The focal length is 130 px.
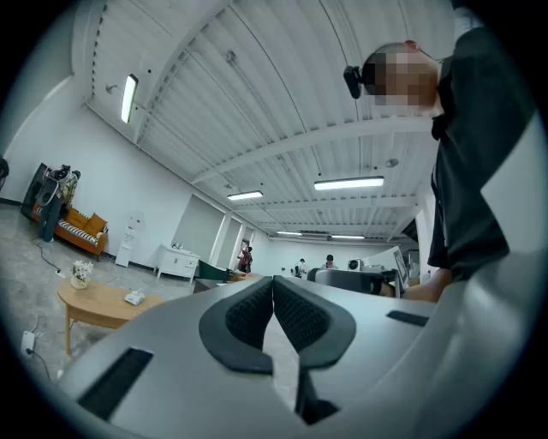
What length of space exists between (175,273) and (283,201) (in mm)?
3690

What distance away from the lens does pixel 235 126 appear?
1827 millimetres

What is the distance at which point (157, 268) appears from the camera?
2.65 metres

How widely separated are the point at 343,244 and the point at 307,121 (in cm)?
478.7

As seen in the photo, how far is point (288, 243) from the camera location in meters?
5.62

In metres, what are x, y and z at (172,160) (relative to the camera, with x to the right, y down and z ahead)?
(-2.801, -1.523, 2.945)

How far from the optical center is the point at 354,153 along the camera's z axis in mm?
1809

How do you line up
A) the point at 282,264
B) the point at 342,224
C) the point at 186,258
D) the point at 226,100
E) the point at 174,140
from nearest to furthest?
1. the point at 226,100
2. the point at 174,140
3. the point at 186,258
4. the point at 342,224
5. the point at 282,264

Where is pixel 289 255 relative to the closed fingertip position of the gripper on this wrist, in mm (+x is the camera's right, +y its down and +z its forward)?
(749, 1678, 5274)

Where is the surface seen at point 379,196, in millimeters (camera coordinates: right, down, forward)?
(2528, -427, 2511)

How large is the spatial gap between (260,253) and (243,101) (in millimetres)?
5516

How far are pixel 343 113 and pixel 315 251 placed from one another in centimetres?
482.2

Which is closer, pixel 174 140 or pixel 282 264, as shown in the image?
pixel 174 140

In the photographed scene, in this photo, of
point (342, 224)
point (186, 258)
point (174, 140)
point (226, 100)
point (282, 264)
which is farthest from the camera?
point (282, 264)

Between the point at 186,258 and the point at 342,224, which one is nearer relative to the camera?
the point at 186,258

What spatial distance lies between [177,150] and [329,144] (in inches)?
130.12

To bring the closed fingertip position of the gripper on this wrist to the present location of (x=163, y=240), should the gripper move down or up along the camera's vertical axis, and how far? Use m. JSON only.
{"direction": "down", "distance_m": 0.660}

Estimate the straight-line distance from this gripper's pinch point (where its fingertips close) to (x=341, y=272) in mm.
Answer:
67

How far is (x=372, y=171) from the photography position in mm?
2014

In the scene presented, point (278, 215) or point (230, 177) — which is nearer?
point (230, 177)

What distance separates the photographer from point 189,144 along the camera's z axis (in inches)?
91.51

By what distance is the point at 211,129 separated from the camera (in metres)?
1.94

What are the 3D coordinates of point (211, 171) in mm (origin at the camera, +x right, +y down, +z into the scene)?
(-1467, -1068, 2890)

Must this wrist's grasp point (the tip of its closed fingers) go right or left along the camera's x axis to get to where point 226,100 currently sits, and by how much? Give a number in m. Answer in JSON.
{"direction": "left", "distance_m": 0.654}

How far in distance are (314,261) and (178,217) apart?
16.835ft

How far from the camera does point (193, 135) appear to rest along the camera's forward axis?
82.31 inches

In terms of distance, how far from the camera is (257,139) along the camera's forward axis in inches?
79.11
